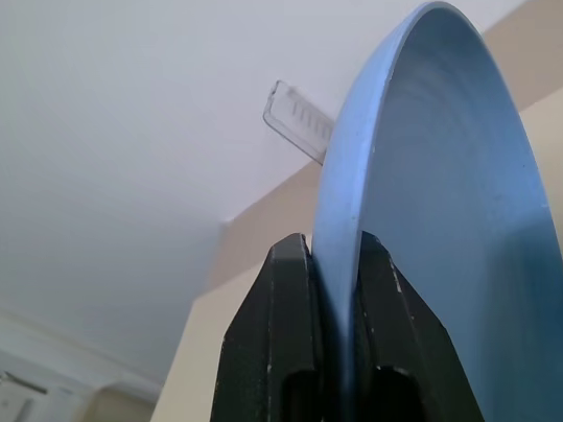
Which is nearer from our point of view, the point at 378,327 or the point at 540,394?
the point at 378,327

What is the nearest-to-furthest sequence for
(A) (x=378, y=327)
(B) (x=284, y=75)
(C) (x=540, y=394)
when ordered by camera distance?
(A) (x=378, y=327) < (C) (x=540, y=394) < (B) (x=284, y=75)

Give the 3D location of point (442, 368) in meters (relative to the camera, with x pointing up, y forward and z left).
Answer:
(-0.023, 0.060, -0.024)

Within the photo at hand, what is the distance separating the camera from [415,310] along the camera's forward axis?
0.07 m

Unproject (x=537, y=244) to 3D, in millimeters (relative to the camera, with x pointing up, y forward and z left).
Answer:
(-17, 207, -129)

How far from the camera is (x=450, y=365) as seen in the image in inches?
2.39

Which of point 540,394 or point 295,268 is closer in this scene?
point 295,268

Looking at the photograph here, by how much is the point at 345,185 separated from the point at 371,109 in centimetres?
1.6

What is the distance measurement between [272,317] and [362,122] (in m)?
0.04

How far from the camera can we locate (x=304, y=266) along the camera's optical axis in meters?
0.07

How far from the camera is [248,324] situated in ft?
0.21

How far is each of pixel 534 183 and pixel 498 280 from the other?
55mm

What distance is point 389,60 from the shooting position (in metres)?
0.09

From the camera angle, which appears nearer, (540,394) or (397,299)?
(397,299)

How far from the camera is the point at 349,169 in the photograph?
7.6cm

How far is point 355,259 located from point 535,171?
0.599 feet

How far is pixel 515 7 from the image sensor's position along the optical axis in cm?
51.2

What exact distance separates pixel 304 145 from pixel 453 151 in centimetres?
55.2

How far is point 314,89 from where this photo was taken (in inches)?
27.45

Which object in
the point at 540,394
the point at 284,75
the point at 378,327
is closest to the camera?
the point at 378,327

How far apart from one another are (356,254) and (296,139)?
65.9cm

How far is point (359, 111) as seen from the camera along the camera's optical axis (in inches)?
3.25

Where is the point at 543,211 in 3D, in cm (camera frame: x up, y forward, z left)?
(0.0, 20.9, -13.4)
